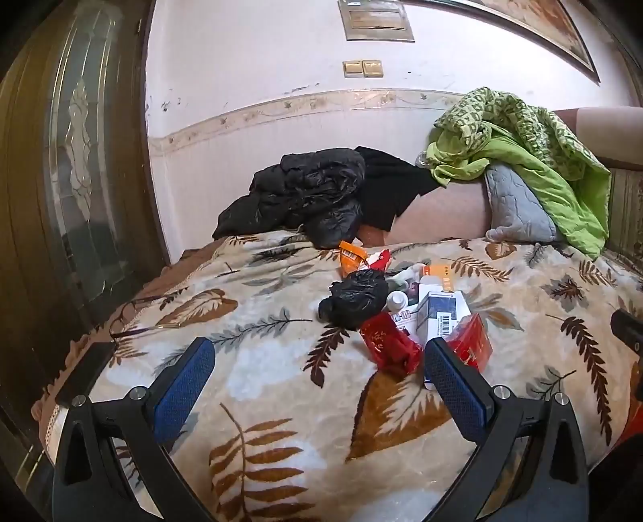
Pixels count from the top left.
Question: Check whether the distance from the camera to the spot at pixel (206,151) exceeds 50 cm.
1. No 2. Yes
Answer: 2

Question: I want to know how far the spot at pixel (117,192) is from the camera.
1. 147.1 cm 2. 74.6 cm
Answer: 2

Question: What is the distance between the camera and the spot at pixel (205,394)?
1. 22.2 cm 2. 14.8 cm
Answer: 1

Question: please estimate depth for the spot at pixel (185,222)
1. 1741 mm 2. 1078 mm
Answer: 2

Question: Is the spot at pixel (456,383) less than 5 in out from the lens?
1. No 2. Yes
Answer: 2

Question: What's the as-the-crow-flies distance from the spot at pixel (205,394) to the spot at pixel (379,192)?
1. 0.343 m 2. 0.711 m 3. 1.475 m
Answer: 2

